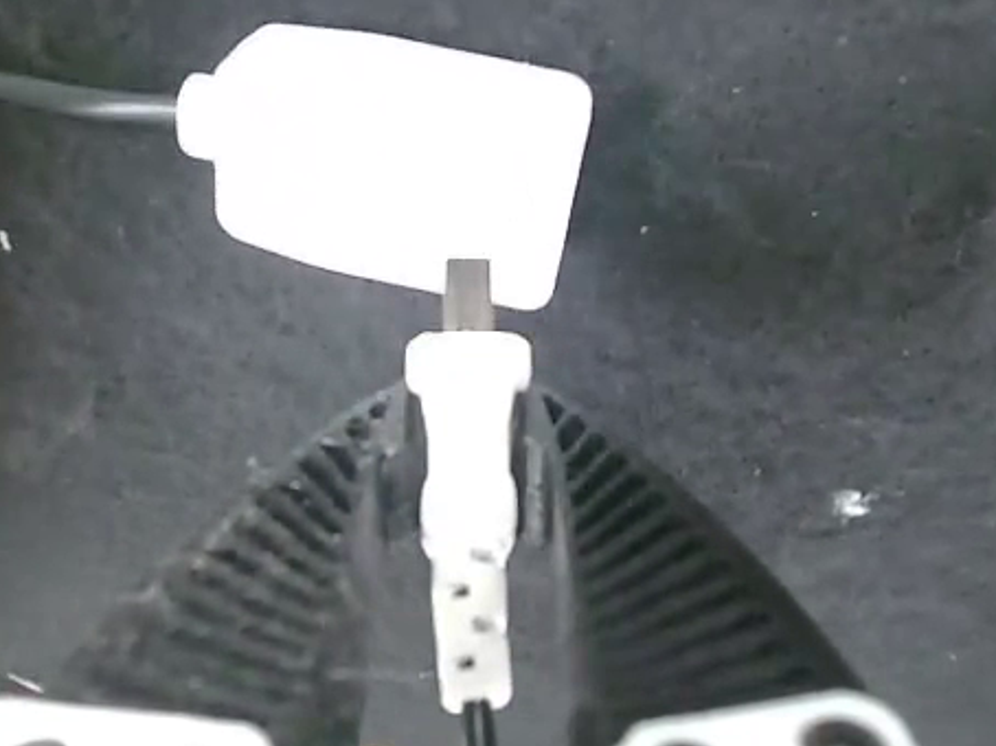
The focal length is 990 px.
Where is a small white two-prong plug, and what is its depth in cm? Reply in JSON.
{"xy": [463, 505], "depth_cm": 12.1}
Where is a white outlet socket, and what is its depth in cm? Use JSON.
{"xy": [391, 187], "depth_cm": 13.2}
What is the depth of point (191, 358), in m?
0.179
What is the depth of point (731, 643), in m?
0.088
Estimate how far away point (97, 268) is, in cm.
16.8
